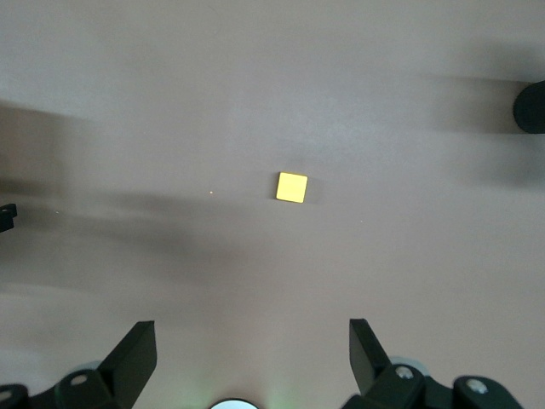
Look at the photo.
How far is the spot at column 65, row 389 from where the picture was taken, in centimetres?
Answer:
Around 9.9 centimetres.
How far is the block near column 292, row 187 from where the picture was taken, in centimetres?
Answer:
Around 60.2 centimetres.
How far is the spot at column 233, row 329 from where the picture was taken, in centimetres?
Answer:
Around 69.5 centimetres.
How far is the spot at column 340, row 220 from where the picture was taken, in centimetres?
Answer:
Around 65.8 centimetres.
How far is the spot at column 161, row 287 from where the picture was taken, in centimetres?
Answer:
Around 68.3 centimetres.
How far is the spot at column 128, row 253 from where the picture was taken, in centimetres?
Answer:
Around 67.3 centimetres.
